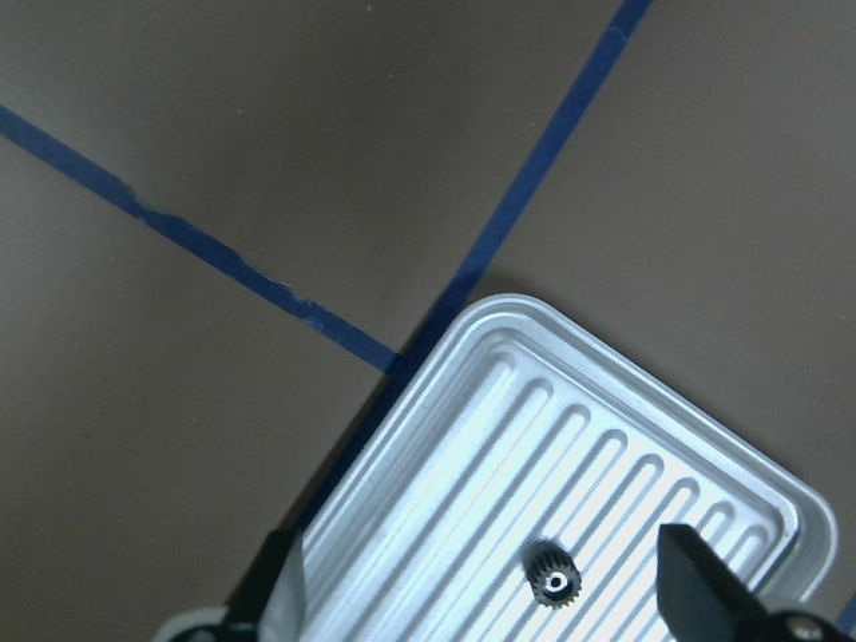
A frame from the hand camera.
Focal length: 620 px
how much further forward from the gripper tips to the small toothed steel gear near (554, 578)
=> 95 mm
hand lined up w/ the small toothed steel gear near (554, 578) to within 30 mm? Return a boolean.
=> false
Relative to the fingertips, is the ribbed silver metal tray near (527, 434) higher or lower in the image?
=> higher
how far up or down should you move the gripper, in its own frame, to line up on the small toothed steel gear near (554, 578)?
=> down 62 mm
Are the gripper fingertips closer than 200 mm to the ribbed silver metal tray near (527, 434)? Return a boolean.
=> true
